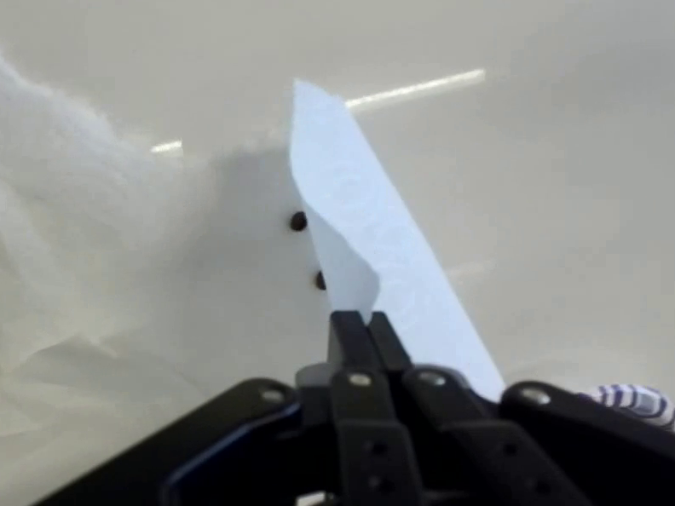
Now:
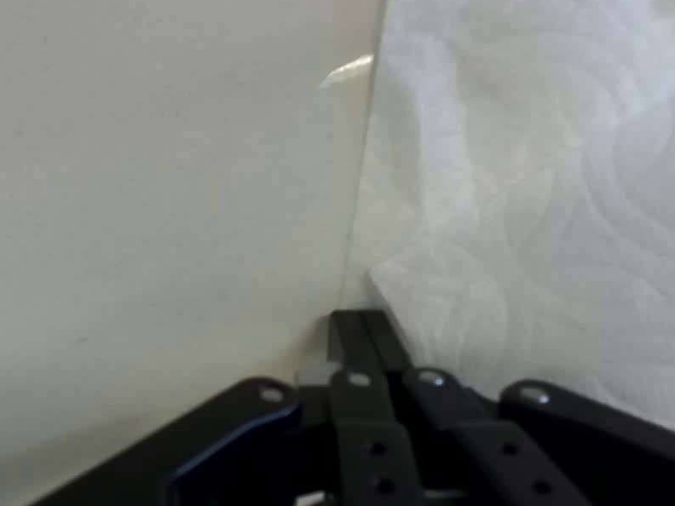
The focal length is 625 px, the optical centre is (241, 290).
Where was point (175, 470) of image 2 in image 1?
on the gripper
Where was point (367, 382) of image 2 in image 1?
on the gripper
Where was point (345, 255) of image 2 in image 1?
[78, 300]
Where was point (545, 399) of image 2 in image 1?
on the gripper
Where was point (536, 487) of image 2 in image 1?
on the gripper
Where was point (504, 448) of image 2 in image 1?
on the gripper
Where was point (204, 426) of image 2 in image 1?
on the gripper
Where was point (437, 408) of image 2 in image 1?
on the gripper
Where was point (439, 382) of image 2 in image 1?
on the gripper
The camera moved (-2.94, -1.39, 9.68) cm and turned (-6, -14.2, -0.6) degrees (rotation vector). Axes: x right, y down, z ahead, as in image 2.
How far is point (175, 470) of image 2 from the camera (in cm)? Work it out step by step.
Match in image 1: it moves with the camera, so can't triangulate
Depth ≈ 9.8 cm
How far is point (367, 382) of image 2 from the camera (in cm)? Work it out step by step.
Match in image 1: it moves with the camera, so can't triangulate
Depth ≈ 12.6 cm
